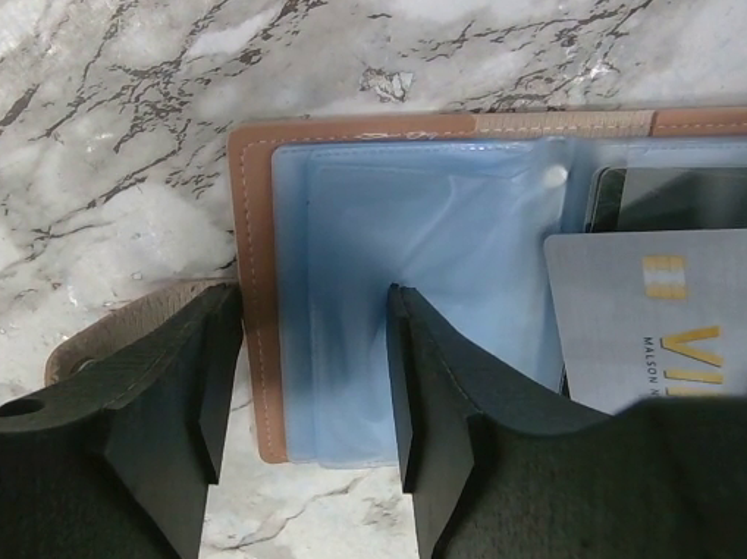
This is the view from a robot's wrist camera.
If a wiper moved leftward across the whole photo, which would it pass later, the pale VIP credit card seen at 680,311 or the small brown leather-look folding wallet seen at 253,143? the small brown leather-look folding wallet
To push the pale VIP credit card seen at 680,311 away from the small brown leather-look folding wallet seen at 253,143, should I put my hand on the left or right side of the pale VIP credit card seen at 680,311, as seen from the camera? left
A caption banner slides in from one edge of the photo. From which edge, bottom or top, must it come to cover the small brown leather-look folding wallet seen at 253,143 before the pale VIP credit card seen at 680,311? top
